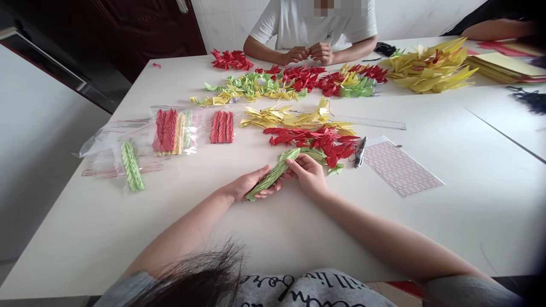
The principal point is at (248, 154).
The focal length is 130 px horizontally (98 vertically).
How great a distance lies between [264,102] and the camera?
1.661ft

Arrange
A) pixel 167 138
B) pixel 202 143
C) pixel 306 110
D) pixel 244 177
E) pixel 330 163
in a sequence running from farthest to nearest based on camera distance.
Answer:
pixel 306 110 > pixel 202 143 > pixel 167 138 > pixel 330 163 > pixel 244 177

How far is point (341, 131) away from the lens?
0.397m

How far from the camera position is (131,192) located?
34.7 centimetres

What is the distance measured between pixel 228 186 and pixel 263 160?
0.138m

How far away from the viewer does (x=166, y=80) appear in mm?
646

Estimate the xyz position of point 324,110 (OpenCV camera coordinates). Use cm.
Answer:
(22.9, -17.5, 40.4)

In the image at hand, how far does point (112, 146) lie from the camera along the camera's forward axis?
0.405 m

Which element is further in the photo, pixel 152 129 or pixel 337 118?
pixel 337 118

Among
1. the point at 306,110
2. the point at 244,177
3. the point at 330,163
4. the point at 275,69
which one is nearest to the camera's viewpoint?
the point at 244,177

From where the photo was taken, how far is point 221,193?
27.6 cm

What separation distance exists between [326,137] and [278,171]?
0.625 ft

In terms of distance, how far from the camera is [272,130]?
0.405 metres

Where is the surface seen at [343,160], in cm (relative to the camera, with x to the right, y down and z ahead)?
(25.5, 2.3, 35.7)

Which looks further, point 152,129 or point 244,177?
point 152,129

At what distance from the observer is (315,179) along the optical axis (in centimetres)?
26.7

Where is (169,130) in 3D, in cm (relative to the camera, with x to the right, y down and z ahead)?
(-21.9, -8.8, 37.9)

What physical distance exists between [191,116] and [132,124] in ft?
0.700

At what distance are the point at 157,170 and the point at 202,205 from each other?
8.16 inches

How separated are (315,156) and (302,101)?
313 mm

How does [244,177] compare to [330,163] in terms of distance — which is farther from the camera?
[330,163]

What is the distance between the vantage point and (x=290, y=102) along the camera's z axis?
1.682 ft

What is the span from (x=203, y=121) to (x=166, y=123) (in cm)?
11.4
